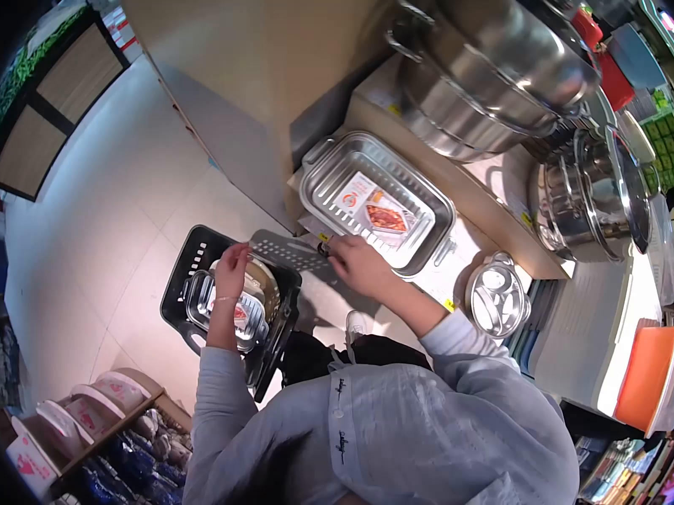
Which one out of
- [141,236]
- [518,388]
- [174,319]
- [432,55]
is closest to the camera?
[518,388]

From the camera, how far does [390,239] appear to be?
579mm

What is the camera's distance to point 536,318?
0.576 meters

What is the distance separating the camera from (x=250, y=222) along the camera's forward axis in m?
1.320

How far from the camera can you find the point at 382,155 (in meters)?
0.581

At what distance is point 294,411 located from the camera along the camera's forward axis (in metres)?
0.268

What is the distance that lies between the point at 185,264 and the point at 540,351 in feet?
3.907

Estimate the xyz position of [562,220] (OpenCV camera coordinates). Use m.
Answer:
(0.538, -0.081, 0.446)

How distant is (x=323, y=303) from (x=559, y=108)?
1271 millimetres

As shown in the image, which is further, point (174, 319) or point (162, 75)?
point (174, 319)

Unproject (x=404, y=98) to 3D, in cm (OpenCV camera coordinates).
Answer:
(11.3, -26.9, 38.5)

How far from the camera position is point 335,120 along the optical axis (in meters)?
0.548

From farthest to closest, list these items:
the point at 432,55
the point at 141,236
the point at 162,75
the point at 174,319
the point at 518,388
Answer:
1. the point at 141,236
2. the point at 174,319
3. the point at 162,75
4. the point at 432,55
5. the point at 518,388

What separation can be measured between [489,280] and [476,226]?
147 mm

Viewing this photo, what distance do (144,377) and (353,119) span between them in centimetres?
180.1

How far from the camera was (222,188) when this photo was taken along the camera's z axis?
123.2cm

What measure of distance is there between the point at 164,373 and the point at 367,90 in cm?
164.6

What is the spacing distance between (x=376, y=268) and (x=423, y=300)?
3.44 inches

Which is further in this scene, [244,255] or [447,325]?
[244,255]

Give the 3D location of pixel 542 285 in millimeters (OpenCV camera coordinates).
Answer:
(638, 100, 621)

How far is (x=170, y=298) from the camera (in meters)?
0.862

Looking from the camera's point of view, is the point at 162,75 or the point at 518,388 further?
the point at 162,75

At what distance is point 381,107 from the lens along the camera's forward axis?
1.475ft
